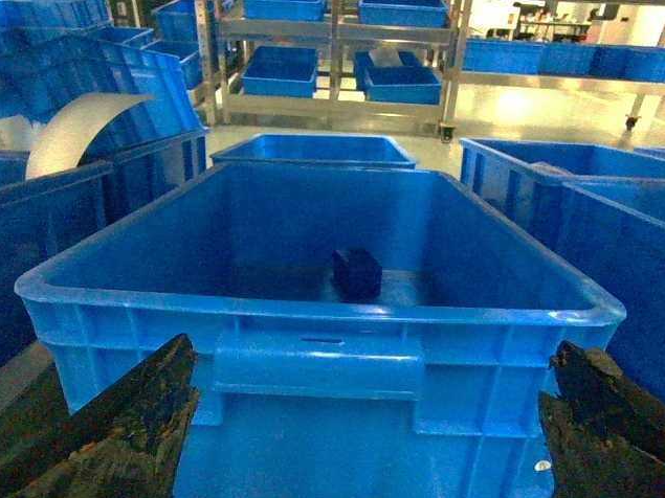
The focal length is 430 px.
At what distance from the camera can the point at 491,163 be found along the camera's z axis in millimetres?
814

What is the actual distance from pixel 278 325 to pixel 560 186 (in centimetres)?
49.8

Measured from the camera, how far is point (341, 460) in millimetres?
245

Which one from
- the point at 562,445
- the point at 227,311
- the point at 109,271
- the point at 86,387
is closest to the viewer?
the point at 562,445

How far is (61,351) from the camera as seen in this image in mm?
223

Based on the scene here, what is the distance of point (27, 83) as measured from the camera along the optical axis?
594 millimetres

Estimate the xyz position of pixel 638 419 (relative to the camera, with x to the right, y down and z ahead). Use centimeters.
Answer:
(5.4, 3.0, 7.2)

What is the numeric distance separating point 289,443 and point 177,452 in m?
0.162

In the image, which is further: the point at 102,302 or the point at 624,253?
the point at 624,253

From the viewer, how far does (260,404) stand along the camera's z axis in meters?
0.227

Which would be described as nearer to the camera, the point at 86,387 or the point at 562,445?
the point at 562,445

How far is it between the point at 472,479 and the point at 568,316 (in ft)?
0.385

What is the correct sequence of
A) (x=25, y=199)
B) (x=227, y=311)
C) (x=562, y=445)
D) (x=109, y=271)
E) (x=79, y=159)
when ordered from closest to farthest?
(x=562, y=445)
(x=227, y=311)
(x=109, y=271)
(x=25, y=199)
(x=79, y=159)

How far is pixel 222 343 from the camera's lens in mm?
204

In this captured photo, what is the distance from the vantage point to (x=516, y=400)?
0.741ft

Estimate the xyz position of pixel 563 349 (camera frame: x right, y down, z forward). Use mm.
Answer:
(53, 23, 96)

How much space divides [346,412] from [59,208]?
0.422 metres

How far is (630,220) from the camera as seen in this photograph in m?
0.420

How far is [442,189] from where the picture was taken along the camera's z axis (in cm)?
55.7

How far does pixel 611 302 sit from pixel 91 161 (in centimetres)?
59.1

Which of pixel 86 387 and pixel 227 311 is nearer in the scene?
pixel 227 311

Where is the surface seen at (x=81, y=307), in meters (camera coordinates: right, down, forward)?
(-0.121, 0.028, 0.205)

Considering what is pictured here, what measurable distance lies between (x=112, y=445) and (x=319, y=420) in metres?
0.176
